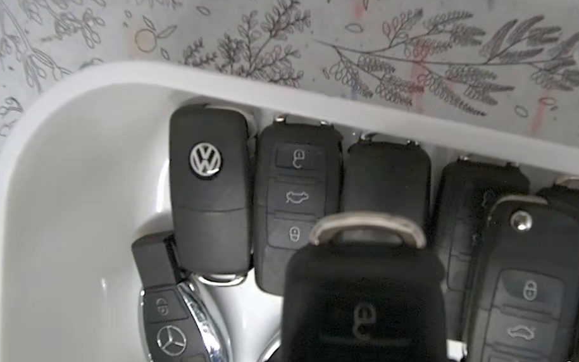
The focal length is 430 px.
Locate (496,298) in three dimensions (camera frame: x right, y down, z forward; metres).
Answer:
(0.070, 0.037, 0.137)

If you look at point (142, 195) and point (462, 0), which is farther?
point (142, 195)

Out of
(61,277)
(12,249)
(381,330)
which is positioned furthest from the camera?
(61,277)

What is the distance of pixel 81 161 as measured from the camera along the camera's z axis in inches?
6.05

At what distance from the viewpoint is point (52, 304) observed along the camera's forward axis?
16.5 centimetres

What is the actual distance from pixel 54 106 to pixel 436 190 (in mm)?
125

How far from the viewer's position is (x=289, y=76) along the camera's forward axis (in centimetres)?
17.1

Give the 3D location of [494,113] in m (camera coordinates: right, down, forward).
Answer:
(0.080, -0.024, 0.152)

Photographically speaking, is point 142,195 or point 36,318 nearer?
point 36,318

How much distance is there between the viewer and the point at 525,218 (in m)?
0.128

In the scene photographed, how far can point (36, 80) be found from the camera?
0.667 ft

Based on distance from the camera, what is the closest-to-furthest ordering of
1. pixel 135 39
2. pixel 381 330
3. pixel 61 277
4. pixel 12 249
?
pixel 381 330 < pixel 12 249 < pixel 61 277 < pixel 135 39

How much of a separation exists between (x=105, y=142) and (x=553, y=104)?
162mm

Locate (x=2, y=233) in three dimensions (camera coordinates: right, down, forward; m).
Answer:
(-0.081, 0.013, 0.140)

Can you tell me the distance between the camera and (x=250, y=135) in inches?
6.59

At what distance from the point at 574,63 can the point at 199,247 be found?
0.158 metres

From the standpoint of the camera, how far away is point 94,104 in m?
0.135

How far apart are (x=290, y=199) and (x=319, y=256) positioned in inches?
3.04

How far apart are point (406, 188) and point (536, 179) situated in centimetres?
4.9

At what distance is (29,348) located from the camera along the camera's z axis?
16.1 centimetres

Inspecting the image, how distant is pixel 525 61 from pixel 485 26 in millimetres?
19

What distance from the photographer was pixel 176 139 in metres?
0.170
